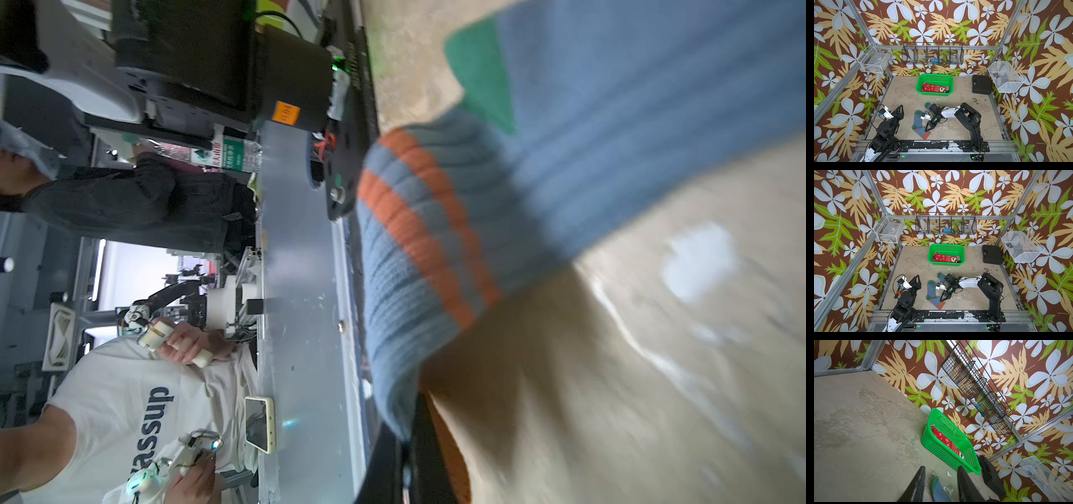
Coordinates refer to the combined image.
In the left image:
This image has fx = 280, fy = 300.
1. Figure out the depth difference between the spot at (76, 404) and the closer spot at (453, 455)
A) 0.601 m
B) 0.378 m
A
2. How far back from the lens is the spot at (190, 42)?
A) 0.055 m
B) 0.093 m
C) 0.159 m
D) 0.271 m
C
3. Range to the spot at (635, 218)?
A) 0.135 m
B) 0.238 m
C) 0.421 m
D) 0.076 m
D
